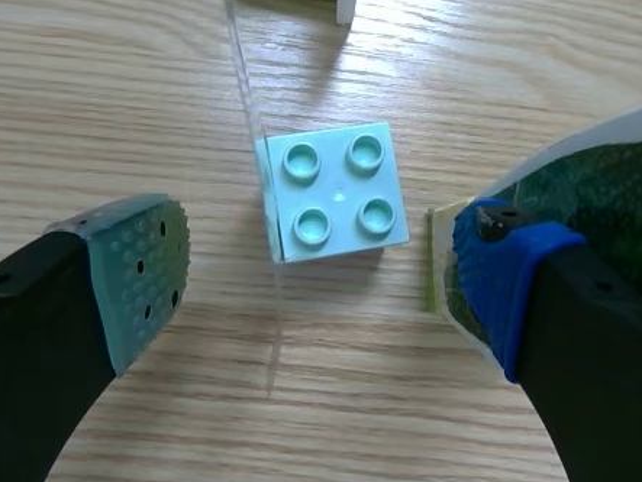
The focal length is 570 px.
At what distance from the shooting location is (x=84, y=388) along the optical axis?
0.114 meters

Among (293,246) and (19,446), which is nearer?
(19,446)

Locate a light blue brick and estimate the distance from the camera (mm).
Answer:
(334,209), 154 mm

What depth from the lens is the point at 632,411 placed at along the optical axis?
78 millimetres

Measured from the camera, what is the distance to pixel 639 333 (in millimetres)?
76

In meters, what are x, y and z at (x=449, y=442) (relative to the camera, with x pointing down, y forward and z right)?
(0.066, 0.186, 0.042)

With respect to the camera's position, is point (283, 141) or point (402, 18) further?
point (402, 18)

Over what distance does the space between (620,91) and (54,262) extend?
0.193 metres

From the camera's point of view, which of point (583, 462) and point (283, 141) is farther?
point (283, 141)

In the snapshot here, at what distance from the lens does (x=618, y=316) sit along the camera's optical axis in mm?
80

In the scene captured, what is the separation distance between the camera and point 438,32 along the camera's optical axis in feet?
0.632

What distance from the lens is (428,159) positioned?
0.190m

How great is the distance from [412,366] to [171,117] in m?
0.112

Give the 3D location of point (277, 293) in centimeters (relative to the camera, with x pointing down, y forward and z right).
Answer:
(1.6, 18.4, -1.3)

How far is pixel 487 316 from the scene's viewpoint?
0.404ft

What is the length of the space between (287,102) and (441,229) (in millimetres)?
66

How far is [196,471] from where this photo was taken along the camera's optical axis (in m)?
0.179
